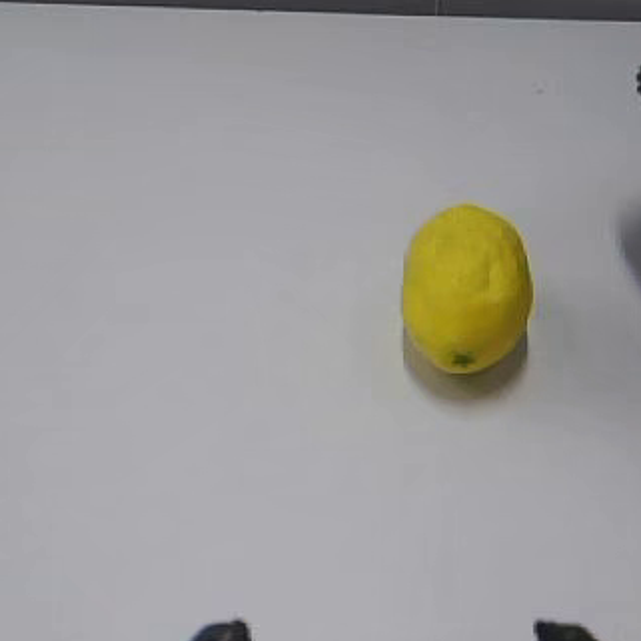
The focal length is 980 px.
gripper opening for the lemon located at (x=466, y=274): 5.4 cm
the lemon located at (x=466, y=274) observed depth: 40.2 cm
